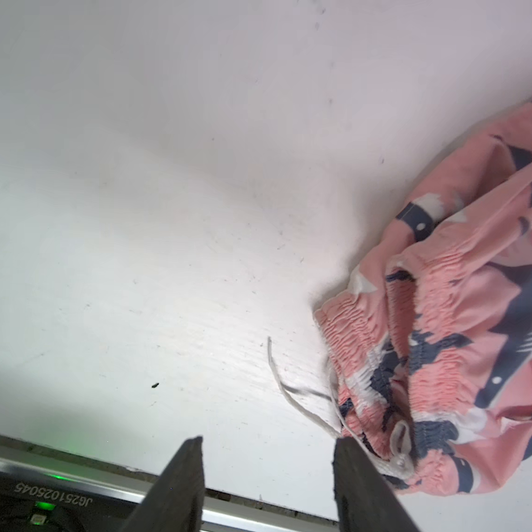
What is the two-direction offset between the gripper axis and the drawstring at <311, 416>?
2.8 centimeters to the right, 10.2 centimeters down
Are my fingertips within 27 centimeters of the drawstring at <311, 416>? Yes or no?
yes
